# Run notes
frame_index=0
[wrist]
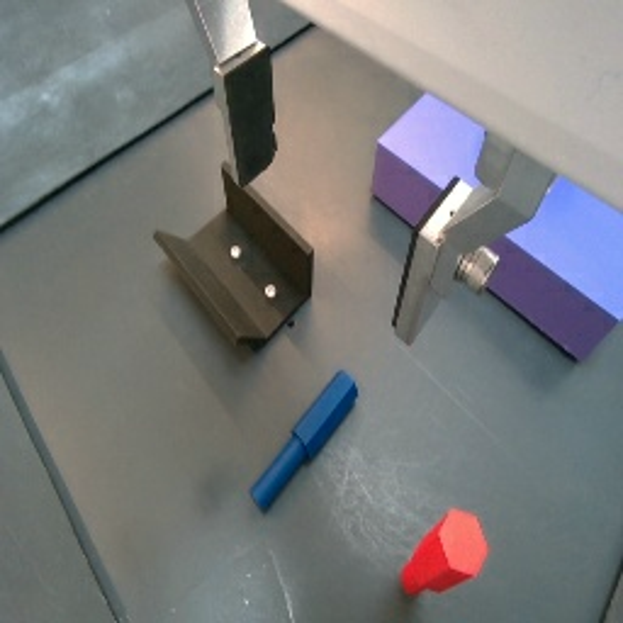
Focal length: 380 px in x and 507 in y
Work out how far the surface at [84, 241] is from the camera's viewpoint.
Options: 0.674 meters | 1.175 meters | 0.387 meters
0.387 meters
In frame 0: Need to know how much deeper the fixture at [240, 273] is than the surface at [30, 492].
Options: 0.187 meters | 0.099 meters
0.099 meters
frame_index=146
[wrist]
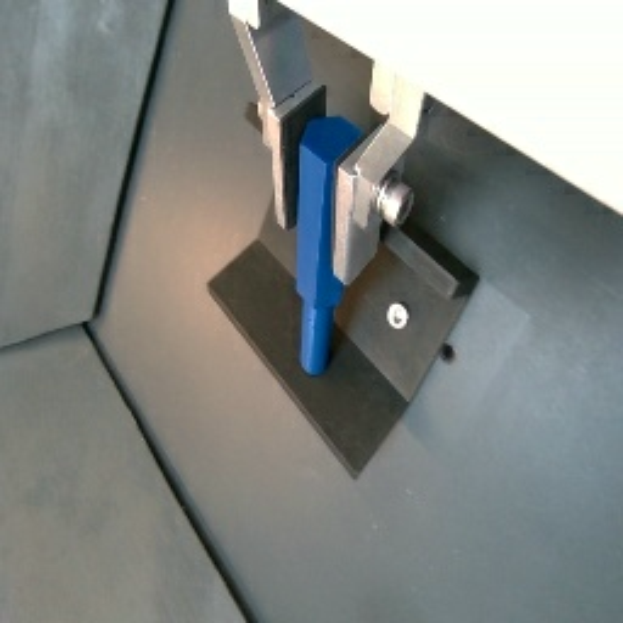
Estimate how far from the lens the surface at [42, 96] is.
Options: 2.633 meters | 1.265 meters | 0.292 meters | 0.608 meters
0.292 meters
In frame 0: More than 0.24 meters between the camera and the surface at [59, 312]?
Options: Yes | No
Yes
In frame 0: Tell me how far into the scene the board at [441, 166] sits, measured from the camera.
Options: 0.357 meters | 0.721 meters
0.357 meters
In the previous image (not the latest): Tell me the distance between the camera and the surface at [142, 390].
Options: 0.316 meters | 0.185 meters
0.316 meters
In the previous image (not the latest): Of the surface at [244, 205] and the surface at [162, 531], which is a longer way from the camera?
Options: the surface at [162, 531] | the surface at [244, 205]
the surface at [244, 205]
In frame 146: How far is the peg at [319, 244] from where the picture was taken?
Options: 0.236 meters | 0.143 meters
0.143 meters
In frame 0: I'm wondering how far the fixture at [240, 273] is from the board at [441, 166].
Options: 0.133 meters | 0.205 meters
0.205 meters
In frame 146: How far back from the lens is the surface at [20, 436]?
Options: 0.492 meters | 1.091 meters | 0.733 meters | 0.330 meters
0.330 meters
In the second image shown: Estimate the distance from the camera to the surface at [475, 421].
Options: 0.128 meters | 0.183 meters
0.183 meters
